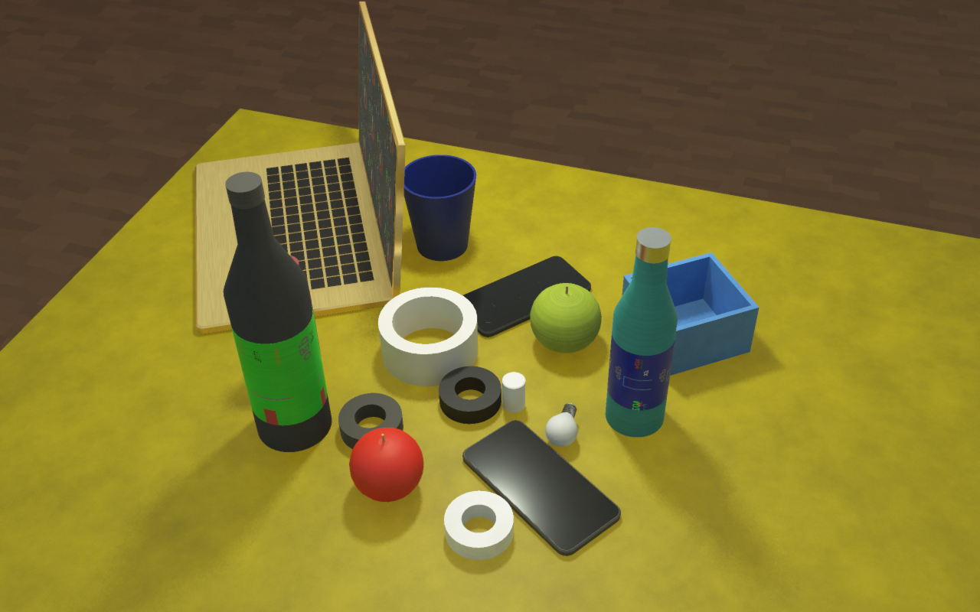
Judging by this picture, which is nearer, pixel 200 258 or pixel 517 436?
pixel 517 436

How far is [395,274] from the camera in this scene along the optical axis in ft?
3.860

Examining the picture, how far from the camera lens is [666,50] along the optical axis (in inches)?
128.15

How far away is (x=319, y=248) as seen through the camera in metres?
1.270

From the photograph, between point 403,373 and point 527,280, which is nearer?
point 403,373

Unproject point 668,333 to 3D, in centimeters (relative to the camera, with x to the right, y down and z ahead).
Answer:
(16.5, 2.5, 96.5)

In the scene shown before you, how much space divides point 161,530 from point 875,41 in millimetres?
2941

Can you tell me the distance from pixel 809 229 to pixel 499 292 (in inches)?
15.91

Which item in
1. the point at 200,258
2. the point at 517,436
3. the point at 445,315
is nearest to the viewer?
the point at 517,436

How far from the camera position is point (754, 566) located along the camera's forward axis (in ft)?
3.071

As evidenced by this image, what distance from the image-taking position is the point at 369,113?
128.8 cm

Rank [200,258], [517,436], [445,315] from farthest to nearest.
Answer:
[200,258]
[445,315]
[517,436]

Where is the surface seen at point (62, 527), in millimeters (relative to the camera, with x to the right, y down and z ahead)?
(-401, 208, 982)

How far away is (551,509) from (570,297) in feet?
0.782

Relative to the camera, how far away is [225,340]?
1168 millimetres

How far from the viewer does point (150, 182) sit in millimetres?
2771

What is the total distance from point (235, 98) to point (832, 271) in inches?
88.75

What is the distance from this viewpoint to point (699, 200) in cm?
135.0

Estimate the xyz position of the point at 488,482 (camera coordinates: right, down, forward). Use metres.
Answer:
(-0.001, 0.169, 1.004)

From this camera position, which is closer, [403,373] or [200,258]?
[403,373]

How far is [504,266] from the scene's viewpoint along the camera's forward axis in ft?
4.123

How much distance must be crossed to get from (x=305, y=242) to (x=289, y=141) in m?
0.254

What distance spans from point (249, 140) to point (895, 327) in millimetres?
887
